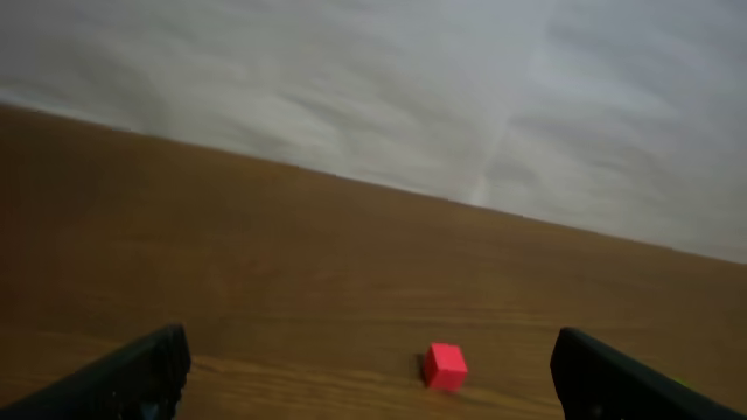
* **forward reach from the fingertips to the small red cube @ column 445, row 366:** 148 millimetres
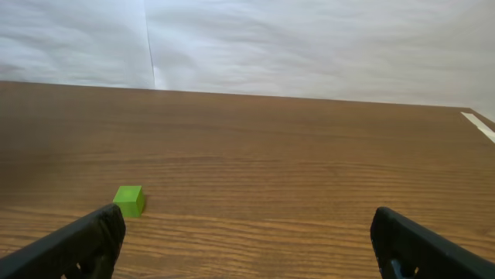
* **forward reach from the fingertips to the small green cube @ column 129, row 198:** 151 millimetres
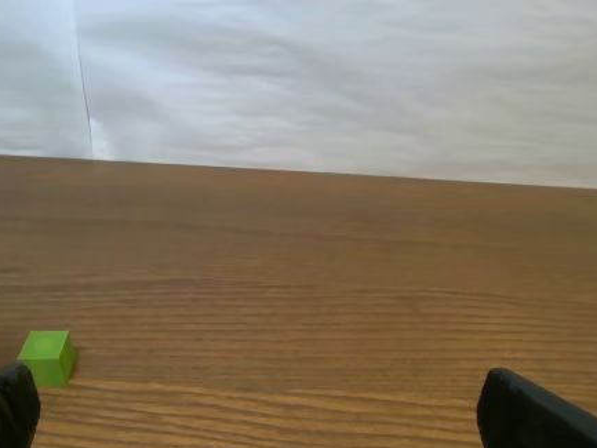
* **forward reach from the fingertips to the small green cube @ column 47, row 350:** 153 millimetres
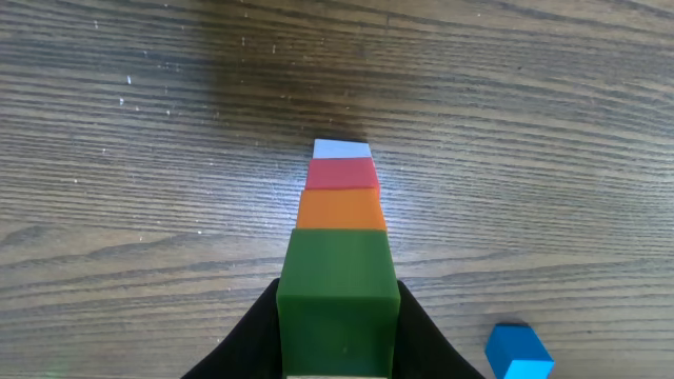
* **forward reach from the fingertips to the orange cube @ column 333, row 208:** 19 millimetres
